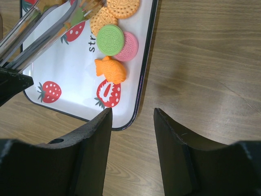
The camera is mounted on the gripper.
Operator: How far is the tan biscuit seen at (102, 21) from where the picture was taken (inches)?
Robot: 9.6 inches
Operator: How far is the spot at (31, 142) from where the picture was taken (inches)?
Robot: 15.0 inches
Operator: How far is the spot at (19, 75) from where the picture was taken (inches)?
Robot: 7.6 inches
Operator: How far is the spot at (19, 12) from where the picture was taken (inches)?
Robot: 11.9 inches
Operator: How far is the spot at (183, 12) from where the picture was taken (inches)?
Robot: 8.5 inches
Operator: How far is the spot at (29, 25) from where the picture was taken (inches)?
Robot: 7.0 inches
